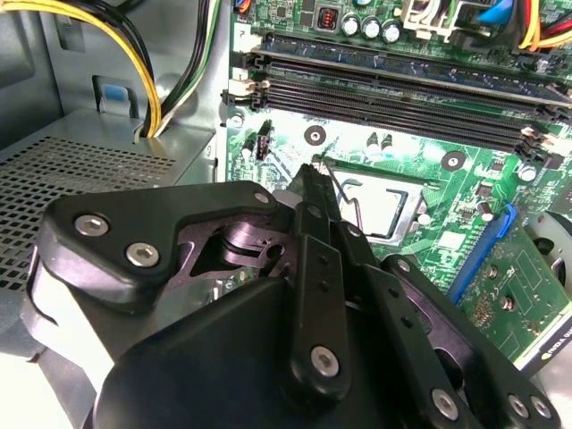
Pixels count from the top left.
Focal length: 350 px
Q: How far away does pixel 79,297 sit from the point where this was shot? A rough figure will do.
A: 7 centimeters
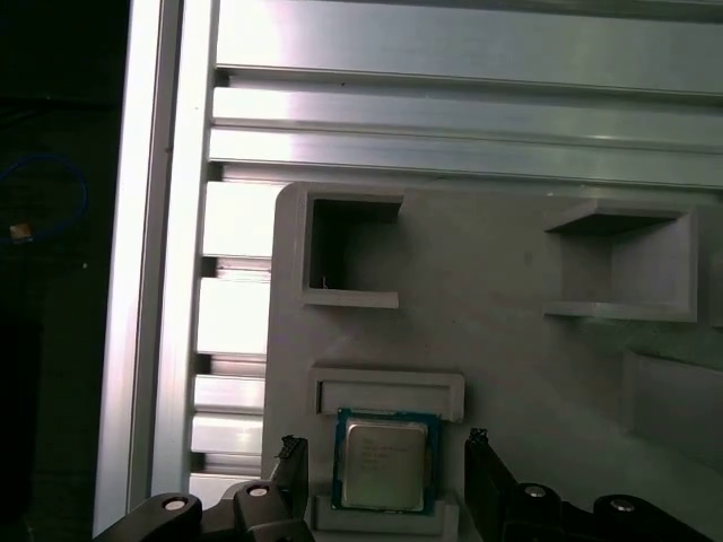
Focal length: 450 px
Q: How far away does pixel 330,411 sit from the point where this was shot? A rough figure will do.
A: 17 centimeters
